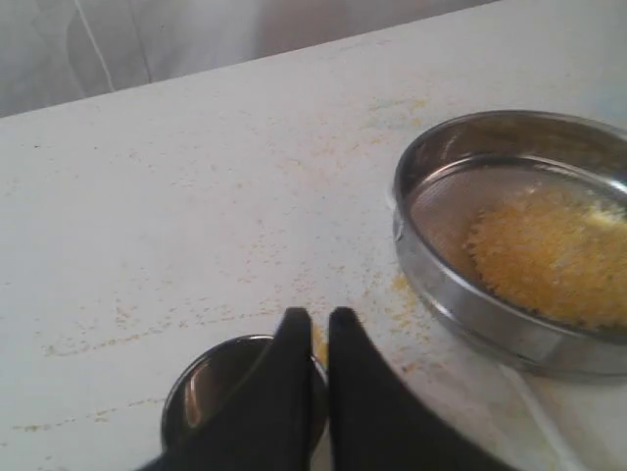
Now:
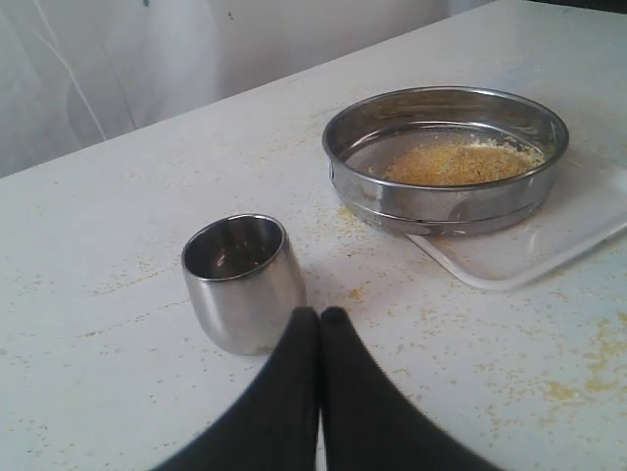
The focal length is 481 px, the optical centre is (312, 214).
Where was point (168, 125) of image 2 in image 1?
[189, 84]
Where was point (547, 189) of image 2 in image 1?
out of view
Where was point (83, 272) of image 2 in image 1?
[43, 308]
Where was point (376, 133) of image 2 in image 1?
[462, 163]
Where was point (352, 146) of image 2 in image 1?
[425, 180]
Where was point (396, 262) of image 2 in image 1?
[474, 401]
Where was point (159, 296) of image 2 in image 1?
[134, 381]
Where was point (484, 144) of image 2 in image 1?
[608, 214]
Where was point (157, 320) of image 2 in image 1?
[124, 426]
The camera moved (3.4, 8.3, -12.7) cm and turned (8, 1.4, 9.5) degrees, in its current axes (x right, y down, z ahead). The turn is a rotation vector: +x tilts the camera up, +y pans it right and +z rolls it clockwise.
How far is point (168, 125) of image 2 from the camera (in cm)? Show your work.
In image 1: (189, 84)
Lens distortion: small
With the camera's turn undone = (189, 84) rotated by (-8, -1.4, -9.5) degrees = (166, 175)
Parallax in y = 175 - 125 = 50 px
Pixels from centre = 175 - 214 = -39 px
Depth = (focal length · move down - pixels from centre · move ahead) / parallax = (481 · 8.3 - (-39) · (-12.7)) / 50 = (3992.3 - 495.3) / 50 = 3497 / 50 = 69.9 cm
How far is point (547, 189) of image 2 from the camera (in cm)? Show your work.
In image 1: out of view, so can't triangulate
Estimated depth ≈ 38.0 cm
